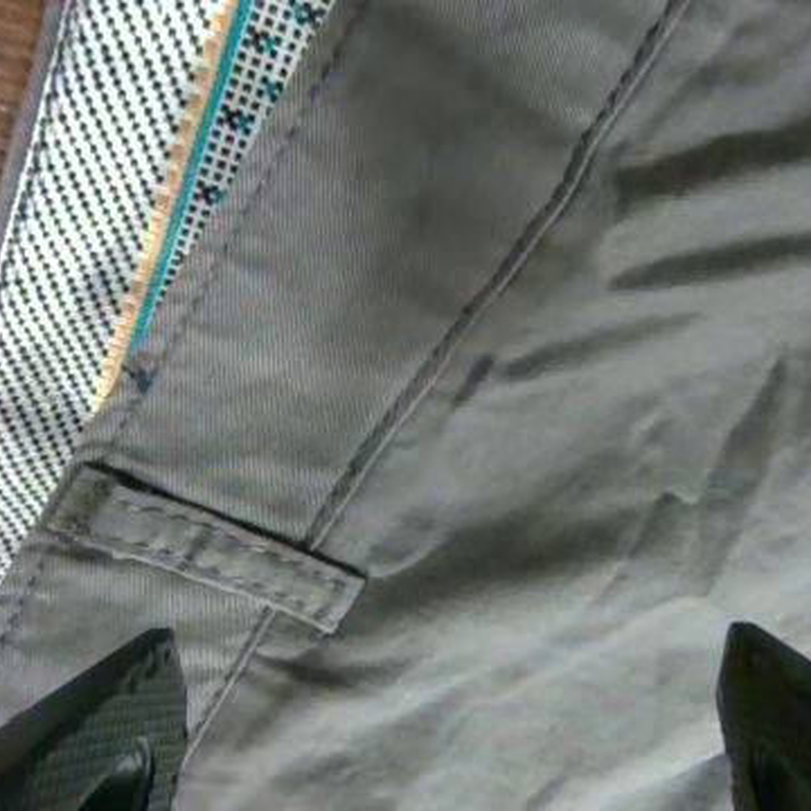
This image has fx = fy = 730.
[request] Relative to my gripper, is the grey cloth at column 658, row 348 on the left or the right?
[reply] right
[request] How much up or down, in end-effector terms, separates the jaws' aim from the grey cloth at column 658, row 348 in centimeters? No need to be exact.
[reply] 2 cm up
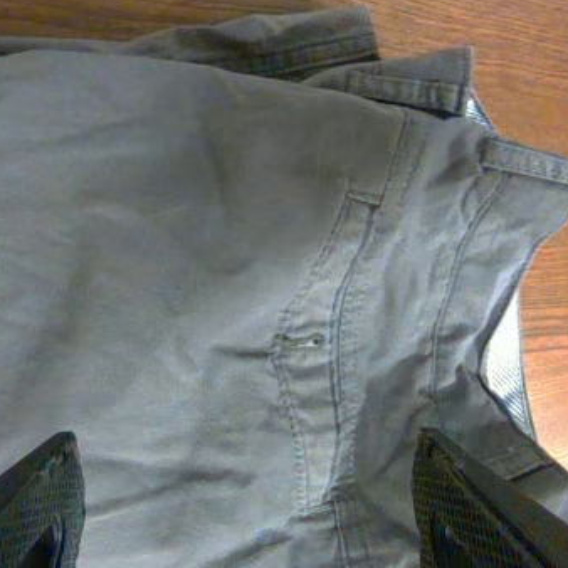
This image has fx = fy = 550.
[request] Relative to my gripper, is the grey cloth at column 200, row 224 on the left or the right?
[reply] left
